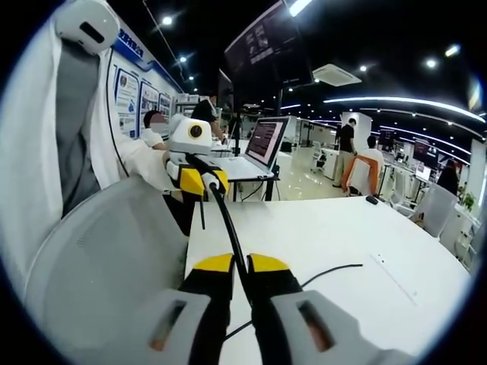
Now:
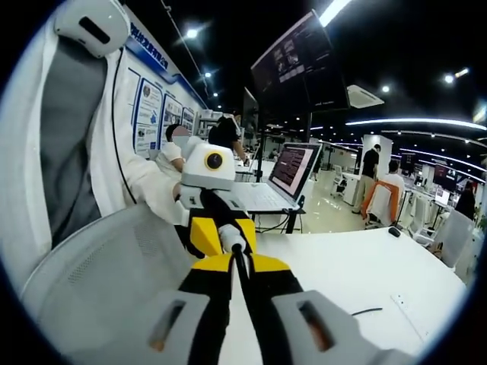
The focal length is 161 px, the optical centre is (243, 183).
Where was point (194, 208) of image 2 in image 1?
[182, 164]
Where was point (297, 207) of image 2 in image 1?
[272, 174]
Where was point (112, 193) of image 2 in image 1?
[109, 169]
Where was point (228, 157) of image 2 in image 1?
[206, 128]
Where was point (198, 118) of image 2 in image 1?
[175, 102]
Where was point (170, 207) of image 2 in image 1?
[160, 173]
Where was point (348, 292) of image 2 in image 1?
[326, 249]
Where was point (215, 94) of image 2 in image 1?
[191, 78]
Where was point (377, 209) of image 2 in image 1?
[356, 182]
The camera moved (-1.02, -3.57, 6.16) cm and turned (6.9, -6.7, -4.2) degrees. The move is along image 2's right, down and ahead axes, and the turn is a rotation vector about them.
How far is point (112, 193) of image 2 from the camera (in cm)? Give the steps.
Same point in image 1: (109, 169)
Lens distortion: too large to triangulate
Depth by eye ≈ 21.5 cm
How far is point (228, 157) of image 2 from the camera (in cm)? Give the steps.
Same point in image 1: (206, 128)
Lens distortion: small
With the camera's turn undone = (206, 128) rotated by (-6.9, 6.7, 4.2) degrees = (229, 148)
Parallax in y = 148 − 157 = -9 px, too small to triangulate
Depth by eye ≈ 22.9 cm
